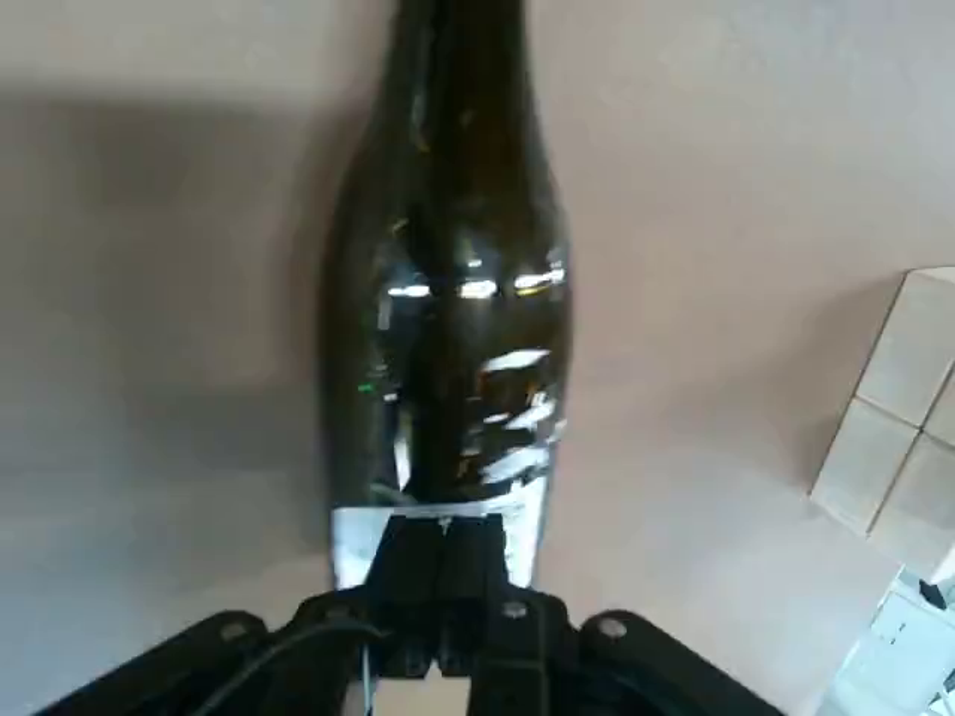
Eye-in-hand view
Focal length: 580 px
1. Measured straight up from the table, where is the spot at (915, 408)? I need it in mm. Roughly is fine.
41 millimeters
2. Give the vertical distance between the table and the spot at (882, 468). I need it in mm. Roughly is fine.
39 millimeters
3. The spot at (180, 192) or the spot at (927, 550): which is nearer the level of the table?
the spot at (180, 192)
